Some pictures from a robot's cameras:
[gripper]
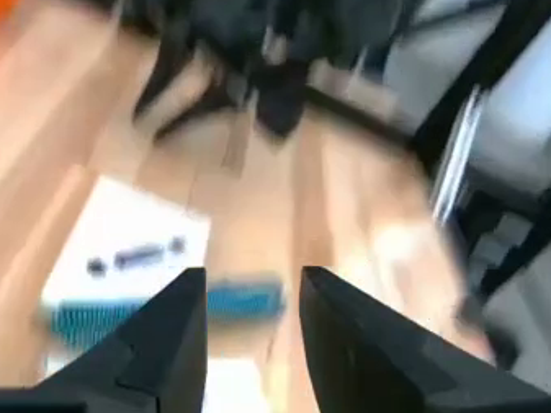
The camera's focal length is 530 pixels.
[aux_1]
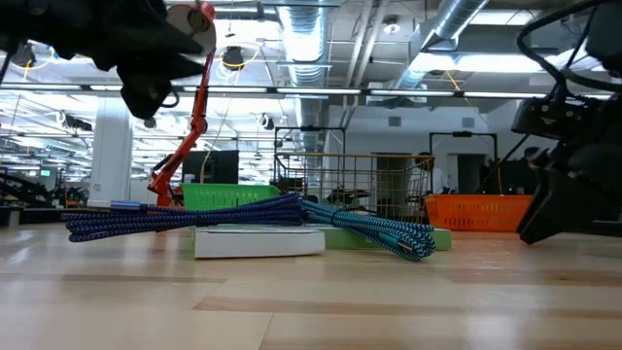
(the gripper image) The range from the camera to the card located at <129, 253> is 32.7 cm.
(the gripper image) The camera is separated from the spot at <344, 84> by 72.3 cm.
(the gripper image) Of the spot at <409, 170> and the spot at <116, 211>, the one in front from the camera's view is the spot at <116, 211>.
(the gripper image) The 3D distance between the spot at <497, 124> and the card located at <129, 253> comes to 55.9 cm.
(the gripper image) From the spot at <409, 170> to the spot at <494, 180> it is 13.1 cm.
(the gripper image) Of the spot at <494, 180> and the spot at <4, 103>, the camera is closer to the spot at <4, 103>.
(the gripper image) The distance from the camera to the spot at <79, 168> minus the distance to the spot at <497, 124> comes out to -33.6 cm.
